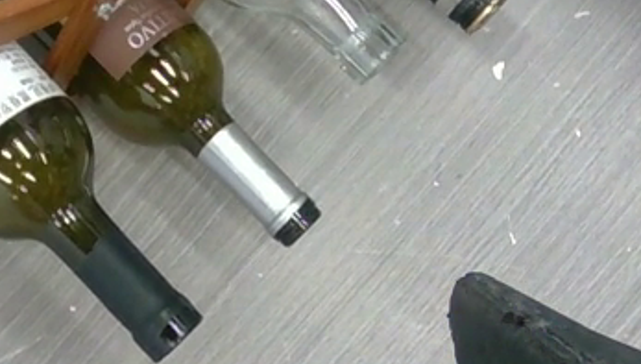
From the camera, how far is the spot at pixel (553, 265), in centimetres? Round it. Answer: 52 cm
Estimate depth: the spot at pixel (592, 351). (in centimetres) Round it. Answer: 10 cm
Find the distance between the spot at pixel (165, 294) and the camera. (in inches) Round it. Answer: 13 in
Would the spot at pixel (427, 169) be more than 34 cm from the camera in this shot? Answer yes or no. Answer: Yes
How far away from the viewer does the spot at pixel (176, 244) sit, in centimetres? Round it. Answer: 50 cm
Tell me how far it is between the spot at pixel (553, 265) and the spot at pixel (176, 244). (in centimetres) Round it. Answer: 24 cm
